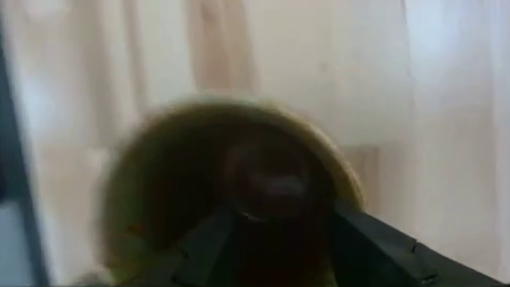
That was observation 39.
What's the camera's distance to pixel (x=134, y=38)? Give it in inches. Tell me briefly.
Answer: Pixel (x=134, y=38) sits about 9.3 in away.
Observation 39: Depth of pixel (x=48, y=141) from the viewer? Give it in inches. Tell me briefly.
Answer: Around 10.0 in.
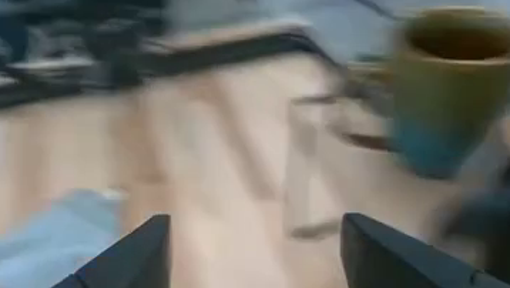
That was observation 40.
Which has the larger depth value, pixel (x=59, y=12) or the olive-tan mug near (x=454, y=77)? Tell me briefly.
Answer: Probably pixel (x=59, y=12).
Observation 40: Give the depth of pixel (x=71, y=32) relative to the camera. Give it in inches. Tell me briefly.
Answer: Approximately 23.4 in.
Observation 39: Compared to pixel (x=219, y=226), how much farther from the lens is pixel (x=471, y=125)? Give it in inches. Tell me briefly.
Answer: 4.7 in more distance.
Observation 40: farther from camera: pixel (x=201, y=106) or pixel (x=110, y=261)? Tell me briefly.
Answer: I think pixel (x=201, y=106).
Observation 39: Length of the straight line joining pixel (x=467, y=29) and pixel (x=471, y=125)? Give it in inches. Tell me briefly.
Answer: It's about 2.1 in.
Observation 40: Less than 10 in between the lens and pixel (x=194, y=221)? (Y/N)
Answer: N.
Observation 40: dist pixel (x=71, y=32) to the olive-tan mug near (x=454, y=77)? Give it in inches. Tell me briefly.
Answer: Estimated: 18.8 in.
